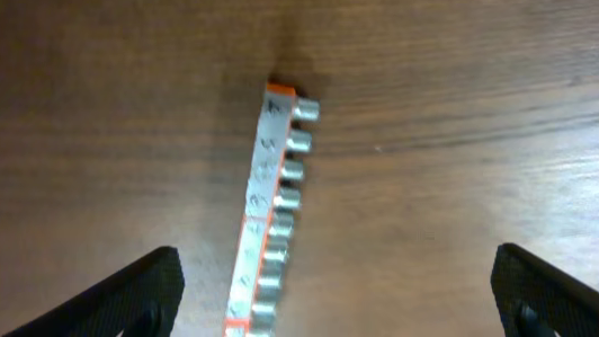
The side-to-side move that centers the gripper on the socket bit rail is 0.026 m to the left.
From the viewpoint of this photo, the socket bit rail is 0.144 m away.
